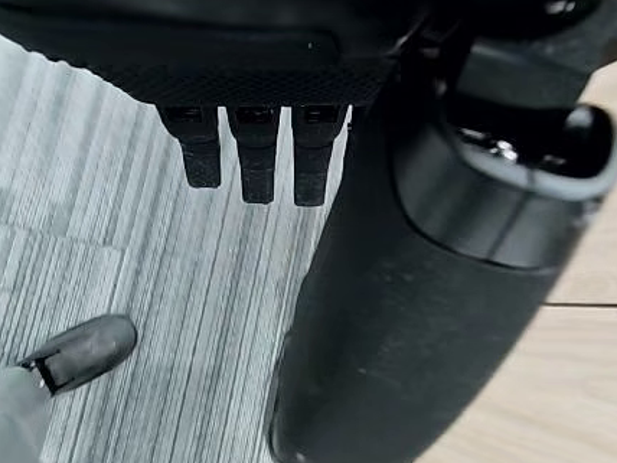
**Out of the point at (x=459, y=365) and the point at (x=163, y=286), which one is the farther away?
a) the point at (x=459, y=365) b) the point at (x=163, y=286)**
b

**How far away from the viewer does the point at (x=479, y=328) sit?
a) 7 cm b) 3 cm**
a

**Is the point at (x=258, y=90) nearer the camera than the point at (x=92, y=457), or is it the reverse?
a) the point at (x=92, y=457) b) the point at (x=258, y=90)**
b

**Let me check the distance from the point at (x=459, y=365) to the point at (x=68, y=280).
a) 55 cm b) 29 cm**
a

